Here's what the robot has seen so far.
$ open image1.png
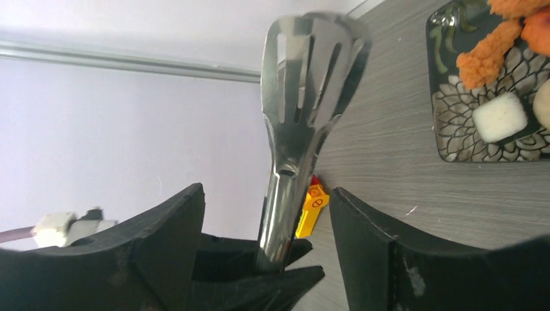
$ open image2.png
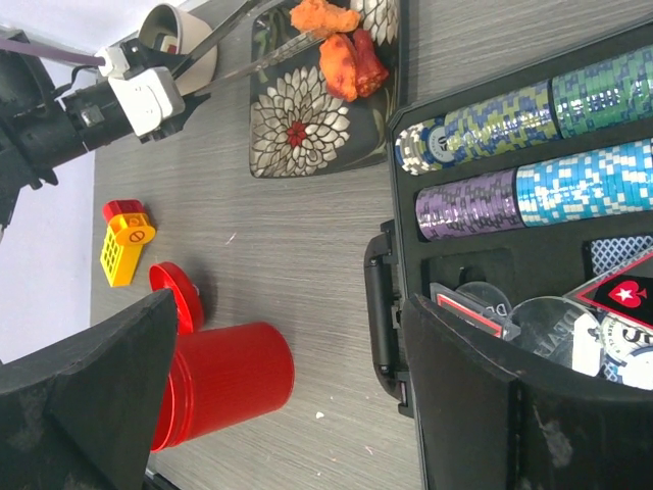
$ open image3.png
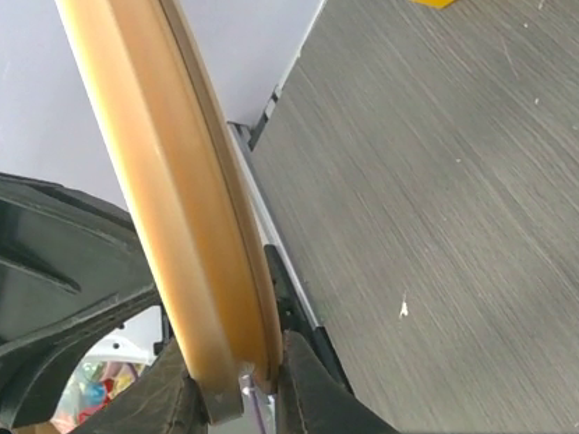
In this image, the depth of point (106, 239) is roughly 7.5 inches.
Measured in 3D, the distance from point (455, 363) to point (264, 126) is 16.9 inches.
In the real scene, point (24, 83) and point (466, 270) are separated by 20.9 inches, point to point.
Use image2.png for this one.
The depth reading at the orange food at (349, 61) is 16.5 inches.
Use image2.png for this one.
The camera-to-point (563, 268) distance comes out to 11.1 inches.
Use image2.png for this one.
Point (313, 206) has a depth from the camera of 18.8 inches.
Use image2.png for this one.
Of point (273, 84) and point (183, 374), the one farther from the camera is point (273, 84).
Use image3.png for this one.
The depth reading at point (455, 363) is 17.8 inches.
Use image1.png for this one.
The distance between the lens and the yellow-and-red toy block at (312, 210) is 22.8 inches.
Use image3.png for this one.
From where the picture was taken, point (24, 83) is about 27.1 inches away.
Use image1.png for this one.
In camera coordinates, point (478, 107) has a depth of 11.7 inches.
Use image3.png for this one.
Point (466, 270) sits 17.9 inches from the camera.
